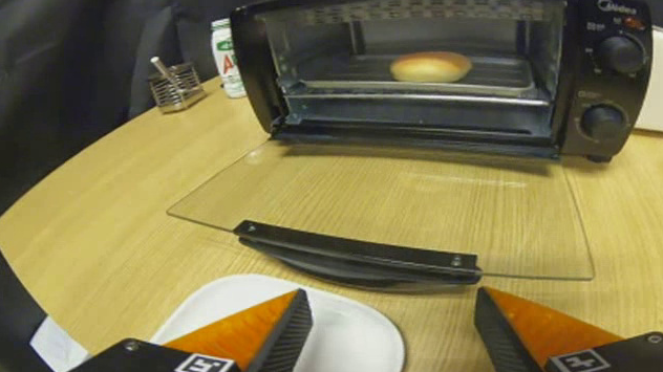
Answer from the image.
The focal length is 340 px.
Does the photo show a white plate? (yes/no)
yes
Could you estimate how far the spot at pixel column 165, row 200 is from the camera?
36.9 cm
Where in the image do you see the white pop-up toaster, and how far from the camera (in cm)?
no white pop-up toaster in view
